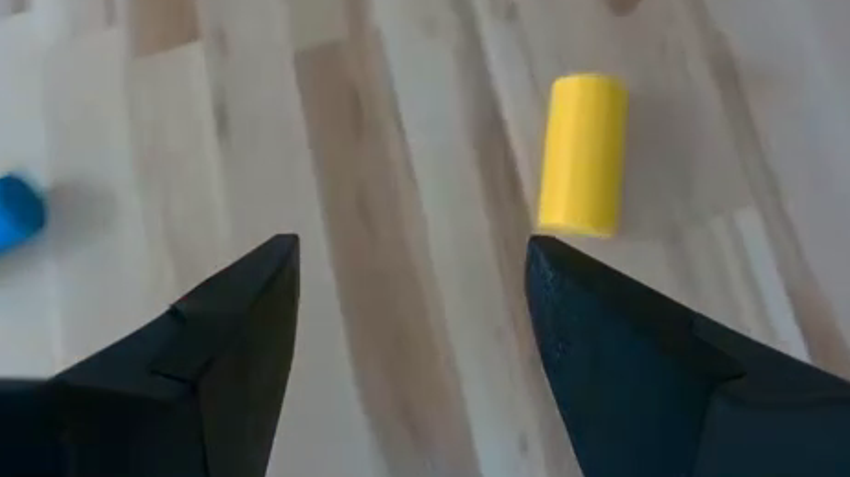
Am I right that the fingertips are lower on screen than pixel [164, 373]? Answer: No.
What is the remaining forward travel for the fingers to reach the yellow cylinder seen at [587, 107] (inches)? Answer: The gripper's remaining advance to be level with the yellow cylinder is 4.9 inches.
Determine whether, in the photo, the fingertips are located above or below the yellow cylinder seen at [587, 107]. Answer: In the photo, the fingertips are below the yellow cylinder seen at [587, 107].
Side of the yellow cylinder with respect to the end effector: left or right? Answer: The yellow cylinder is positioned to the gripper's right.
